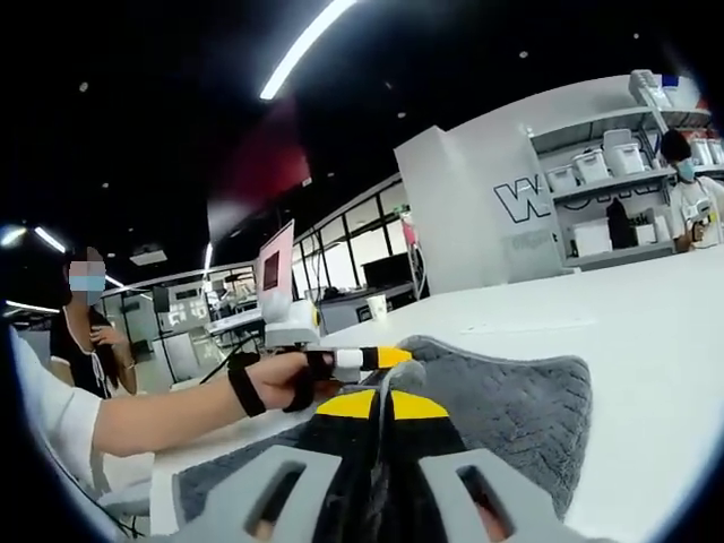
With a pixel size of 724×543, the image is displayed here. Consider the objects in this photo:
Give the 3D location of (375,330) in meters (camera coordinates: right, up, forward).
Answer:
(-0.002, -0.139, 0.686)

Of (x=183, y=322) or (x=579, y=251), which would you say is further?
(x=183, y=322)

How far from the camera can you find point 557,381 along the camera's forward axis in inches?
6.30

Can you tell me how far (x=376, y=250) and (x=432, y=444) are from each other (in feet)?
14.355

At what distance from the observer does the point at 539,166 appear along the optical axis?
1440 millimetres

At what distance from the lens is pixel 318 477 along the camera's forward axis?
4.9cm

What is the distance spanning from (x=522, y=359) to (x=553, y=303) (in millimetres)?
294

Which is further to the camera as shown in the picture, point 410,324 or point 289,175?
point 410,324

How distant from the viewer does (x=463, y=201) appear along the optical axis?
8.005 ft

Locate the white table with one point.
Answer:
(645, 328)

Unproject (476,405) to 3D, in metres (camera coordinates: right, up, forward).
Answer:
(0.094, -0.114, 0.187)

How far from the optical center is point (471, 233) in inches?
96.96

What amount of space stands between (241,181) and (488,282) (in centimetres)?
252.3

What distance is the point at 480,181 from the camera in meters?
2.401

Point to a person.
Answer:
(85, 328)

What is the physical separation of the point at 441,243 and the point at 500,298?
2.154m

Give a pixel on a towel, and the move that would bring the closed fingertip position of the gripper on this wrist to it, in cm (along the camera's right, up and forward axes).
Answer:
(509,407), offset (10.6, -5.4, 3.7)

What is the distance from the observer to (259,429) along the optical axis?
0.234 meters

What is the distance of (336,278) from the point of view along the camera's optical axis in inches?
209.25

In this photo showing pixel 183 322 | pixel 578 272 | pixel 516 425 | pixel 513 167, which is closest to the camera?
pixel 516 425
